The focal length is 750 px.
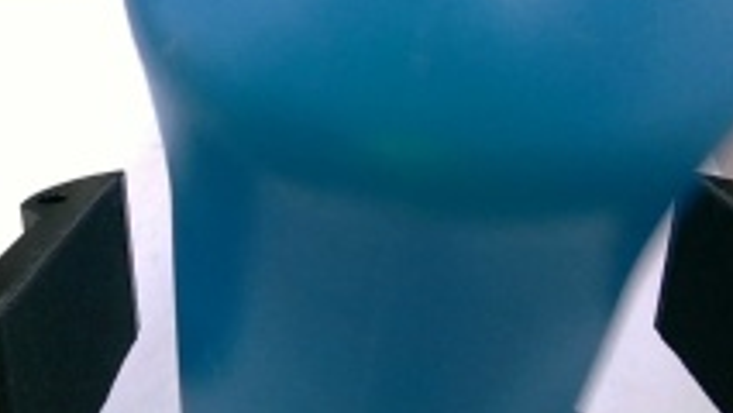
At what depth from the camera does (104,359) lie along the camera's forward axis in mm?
91

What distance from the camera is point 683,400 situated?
0.738 ft

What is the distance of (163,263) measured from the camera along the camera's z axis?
0.244 m

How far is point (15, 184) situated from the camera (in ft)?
0.870

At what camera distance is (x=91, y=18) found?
36.1 cm

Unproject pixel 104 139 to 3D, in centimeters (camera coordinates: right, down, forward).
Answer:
(-10.3, -2.7, 29.0)

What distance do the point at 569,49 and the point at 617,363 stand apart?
19.8cm

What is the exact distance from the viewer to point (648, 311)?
252 millimetres

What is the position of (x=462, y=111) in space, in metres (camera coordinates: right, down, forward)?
(0.007, -0.007, 0.055)

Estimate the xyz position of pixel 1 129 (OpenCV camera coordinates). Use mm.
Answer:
(-144, -31, 288)

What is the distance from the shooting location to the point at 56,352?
0.078 m

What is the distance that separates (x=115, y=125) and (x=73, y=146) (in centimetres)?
2.0

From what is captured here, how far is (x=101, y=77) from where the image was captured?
12.70 inches

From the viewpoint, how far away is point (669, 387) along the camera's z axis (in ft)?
0.750
